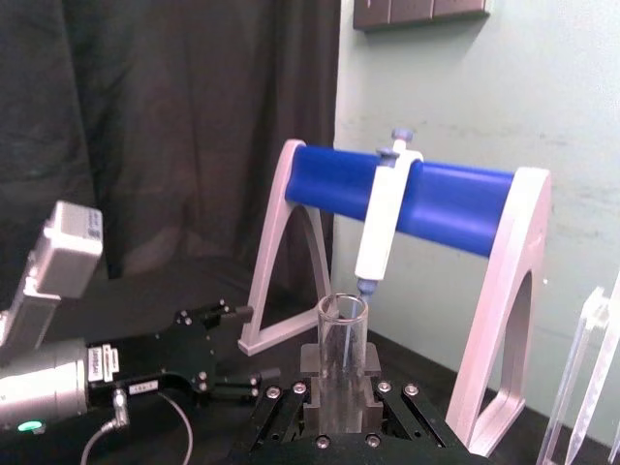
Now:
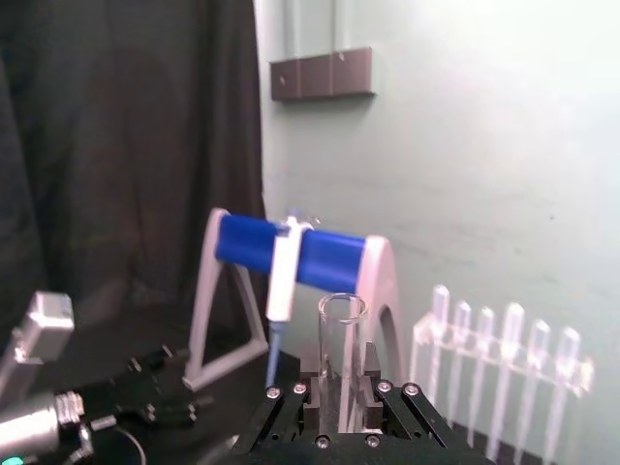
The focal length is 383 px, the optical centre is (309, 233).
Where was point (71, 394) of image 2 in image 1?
[106, 348]
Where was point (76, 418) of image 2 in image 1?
[109, 377]
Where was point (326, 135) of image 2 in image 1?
[417, 71]
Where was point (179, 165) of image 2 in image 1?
[243, 101]
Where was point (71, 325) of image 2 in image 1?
[100, 252]
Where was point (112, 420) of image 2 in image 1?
[154, 384]
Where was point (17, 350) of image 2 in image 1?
[28, 278]
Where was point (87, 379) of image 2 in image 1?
[129, 331]
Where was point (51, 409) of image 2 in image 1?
[80, 363]
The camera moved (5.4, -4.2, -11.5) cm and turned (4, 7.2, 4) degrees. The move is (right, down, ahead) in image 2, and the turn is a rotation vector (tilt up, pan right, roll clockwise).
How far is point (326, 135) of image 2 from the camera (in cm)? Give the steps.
In image 1: (417, 71)
Lens distortion: small
With the camera's turn undone = (417, 71) rotated by (-4, -7.2, -4) degrees = (355, 100)
Disparity in y = 100 − 135 = -35 px
Pixels from centre = 100 − 233 = -133 px
Depth = (focal length × move down − pixels from centre × move ahead) ÷ disparity = (383 × (-4.2) − (-133) × (-11.5)) ÷ (-35) = (-1608.6 − 1529.5) ÷ (-35) = -3138.1 ÷ (-35) = 89.7 cm
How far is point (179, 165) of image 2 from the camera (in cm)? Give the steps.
In image 1: (243, 101)
Lens distortion: small
With the camera's turn undone = (243, 101) rotated by (-4, -7.2, -4) degrees = (186, 133)
Disparity in y = 133 − 165 = -32 px
Pixels from centre = 133 − 233 = -100 px
Depth = (focal length × move down − pixels from centre × move ahead) ÷ disparity = (383 × (-4.2) − (-100) × (-11.5)) ÷ (-32) = (-1608.6 − 1150) ÷ (-32) = -2758.6 ÷ (-32) = 86.2 cm
